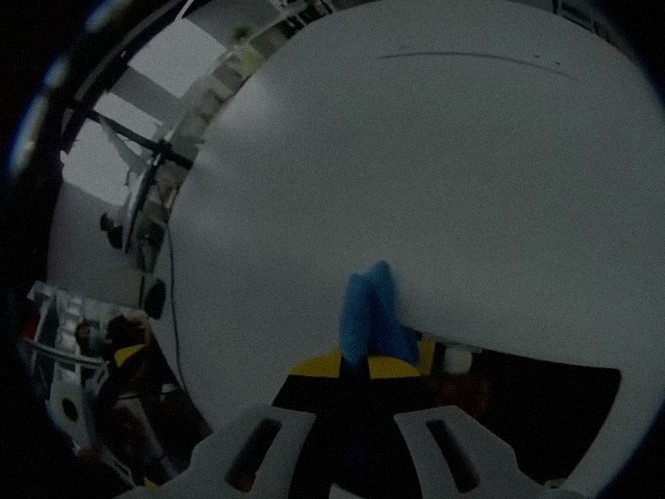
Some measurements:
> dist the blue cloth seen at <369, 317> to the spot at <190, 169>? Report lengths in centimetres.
57.5 cm
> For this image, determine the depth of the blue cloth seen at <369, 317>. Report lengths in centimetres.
11.3 cm
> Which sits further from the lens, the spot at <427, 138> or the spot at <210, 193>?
the spot at <210, 193>
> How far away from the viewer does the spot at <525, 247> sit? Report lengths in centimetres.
10.7 cm
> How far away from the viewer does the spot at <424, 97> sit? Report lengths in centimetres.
16.9 cm
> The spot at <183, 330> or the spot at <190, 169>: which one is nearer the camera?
the spot at <183, 330>
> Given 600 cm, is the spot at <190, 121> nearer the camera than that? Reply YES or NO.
YES
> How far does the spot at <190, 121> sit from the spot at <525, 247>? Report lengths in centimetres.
465.0 cm
